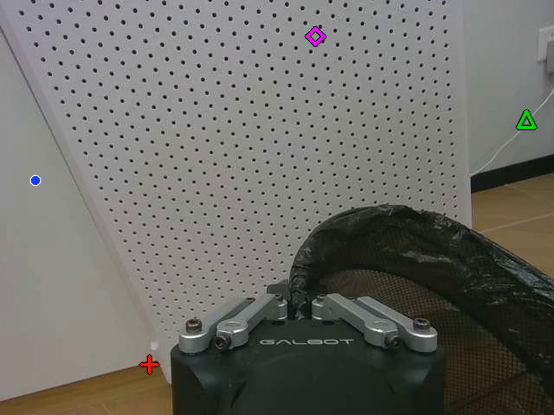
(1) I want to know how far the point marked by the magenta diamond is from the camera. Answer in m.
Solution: 0.400
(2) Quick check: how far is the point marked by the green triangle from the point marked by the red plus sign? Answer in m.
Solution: 1.223
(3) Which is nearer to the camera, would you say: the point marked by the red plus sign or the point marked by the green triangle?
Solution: point marked by the red plus sign
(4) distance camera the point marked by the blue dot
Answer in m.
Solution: 0.471
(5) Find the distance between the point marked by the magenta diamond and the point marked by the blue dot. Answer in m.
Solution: 0.421
